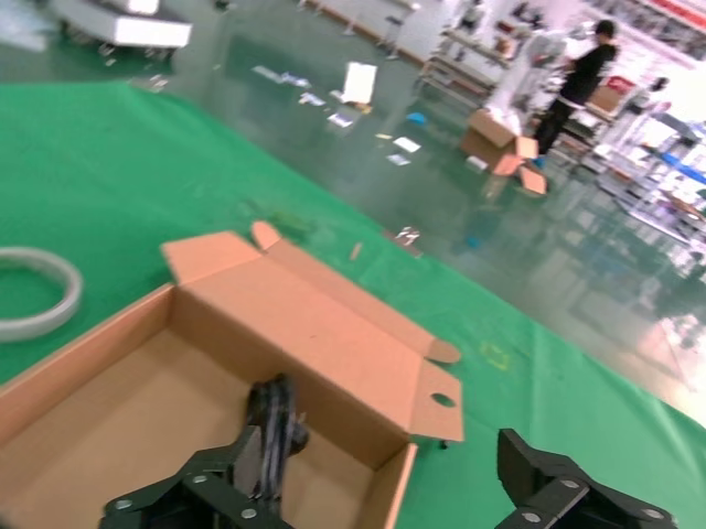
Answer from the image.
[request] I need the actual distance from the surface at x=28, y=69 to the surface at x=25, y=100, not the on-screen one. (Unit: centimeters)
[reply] 201.8 centimeters
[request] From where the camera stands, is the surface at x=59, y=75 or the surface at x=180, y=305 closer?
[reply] The surface at x=180, y=305
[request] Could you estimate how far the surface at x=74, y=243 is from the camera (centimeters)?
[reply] 42.3 centimeters
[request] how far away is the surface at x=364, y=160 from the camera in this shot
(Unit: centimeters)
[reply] 326.4 centimeters
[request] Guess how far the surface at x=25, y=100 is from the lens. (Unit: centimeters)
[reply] 57.3 centimeters
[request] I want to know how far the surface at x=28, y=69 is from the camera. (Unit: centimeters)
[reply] 206.8 centimeters
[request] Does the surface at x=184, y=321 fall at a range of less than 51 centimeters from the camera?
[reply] Yes
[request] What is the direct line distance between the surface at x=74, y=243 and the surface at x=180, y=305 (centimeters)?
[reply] 14.6 centimeters
